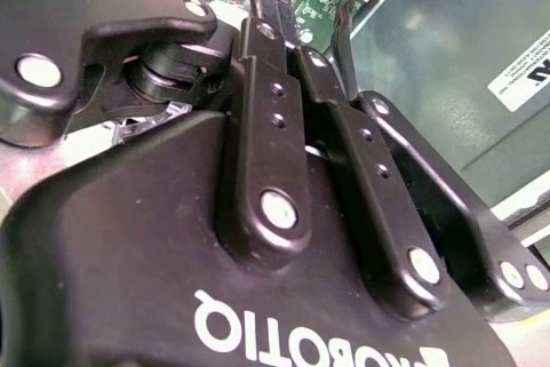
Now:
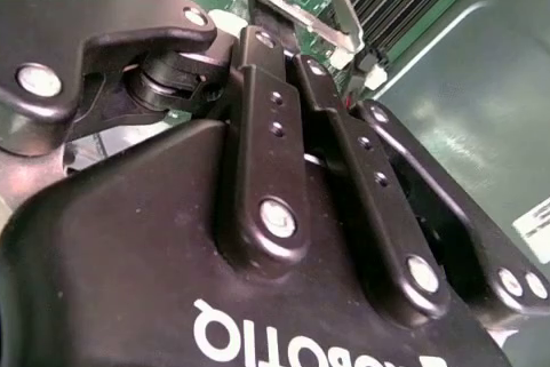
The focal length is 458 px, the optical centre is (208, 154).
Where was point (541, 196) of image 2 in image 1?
[512, 58]
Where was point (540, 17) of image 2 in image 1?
out of view
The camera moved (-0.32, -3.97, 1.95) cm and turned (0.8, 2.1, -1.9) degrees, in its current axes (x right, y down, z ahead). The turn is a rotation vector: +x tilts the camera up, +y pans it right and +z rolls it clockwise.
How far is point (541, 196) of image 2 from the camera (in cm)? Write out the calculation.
In image 1: (512, 58)
Lens distortion: too large to triangulate
Estimated depth ~ 13.7 cm
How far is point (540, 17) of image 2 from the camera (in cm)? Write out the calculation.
In image 1: out of view, so can't triangulate
Estimated depth ~ 16.2 cm
